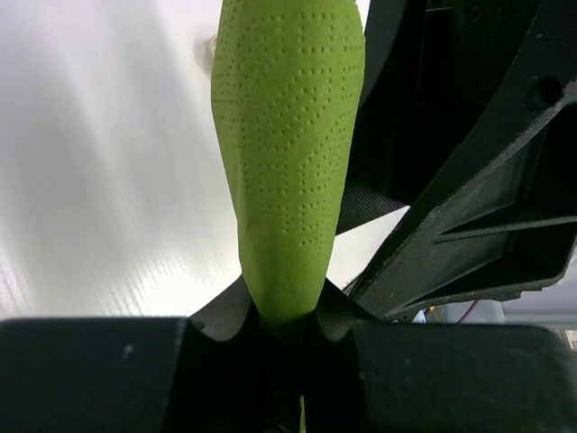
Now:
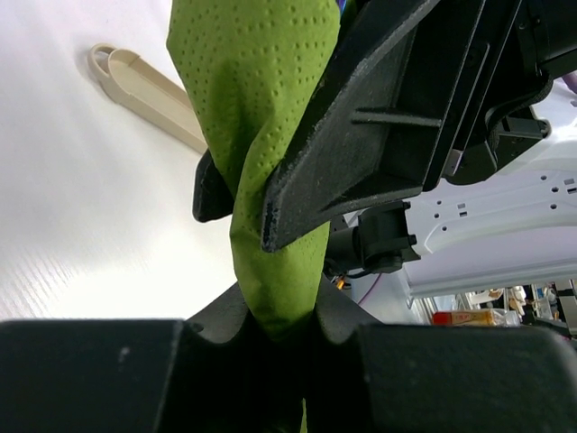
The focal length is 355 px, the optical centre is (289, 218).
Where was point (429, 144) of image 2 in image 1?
moved
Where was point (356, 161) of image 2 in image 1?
moved
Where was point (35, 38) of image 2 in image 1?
[161, 28]
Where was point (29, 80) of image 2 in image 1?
[152, 70]
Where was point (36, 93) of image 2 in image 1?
[158, 83]
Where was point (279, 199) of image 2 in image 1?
moved
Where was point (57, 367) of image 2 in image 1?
on the gripper
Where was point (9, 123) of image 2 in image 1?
[133, 112]
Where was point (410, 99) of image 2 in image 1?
moved
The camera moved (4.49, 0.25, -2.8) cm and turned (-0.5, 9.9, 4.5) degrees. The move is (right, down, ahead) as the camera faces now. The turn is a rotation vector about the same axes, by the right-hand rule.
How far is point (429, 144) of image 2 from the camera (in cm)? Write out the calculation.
Same point in image 1: it moved, so can't triangulate
Depth by eye ≈ 11.7 cm
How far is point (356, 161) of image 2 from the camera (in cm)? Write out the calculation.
Same point in image 1: it moved, so can't triangulate
Depth by eye ≈ 9.6 cm
